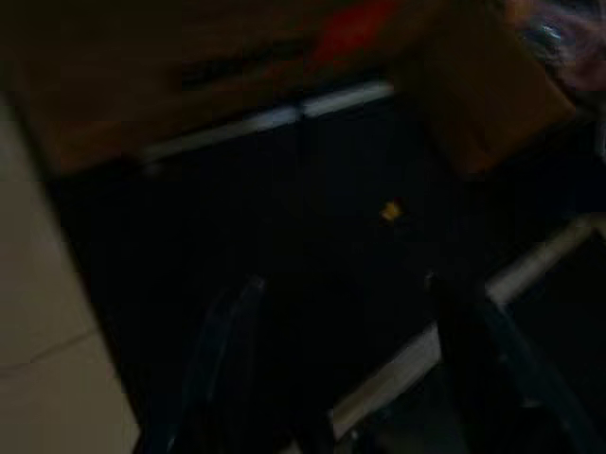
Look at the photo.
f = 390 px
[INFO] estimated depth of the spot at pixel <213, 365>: 7.3 cm.
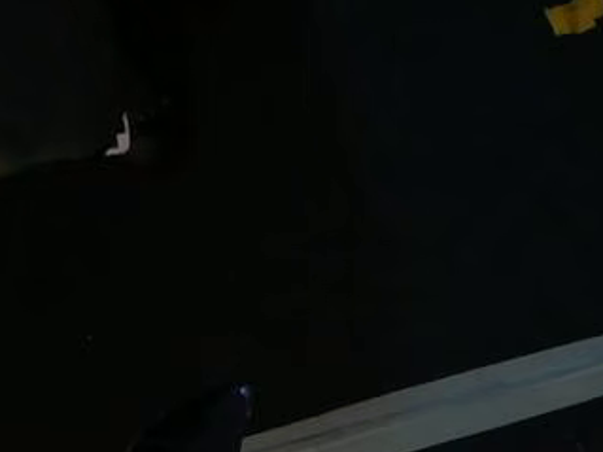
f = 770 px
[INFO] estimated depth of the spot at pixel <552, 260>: 50.6 cm.
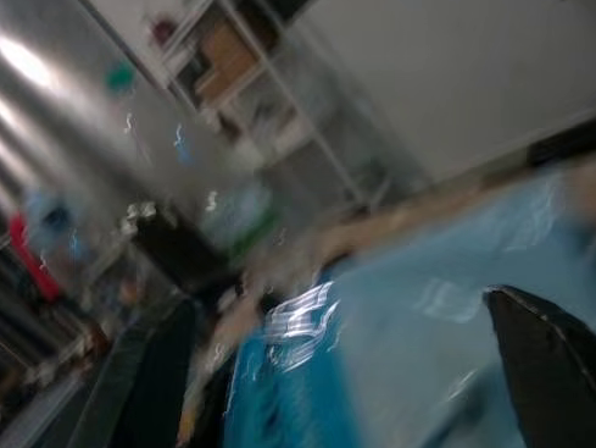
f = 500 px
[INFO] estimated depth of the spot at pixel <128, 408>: 6.8 cm.
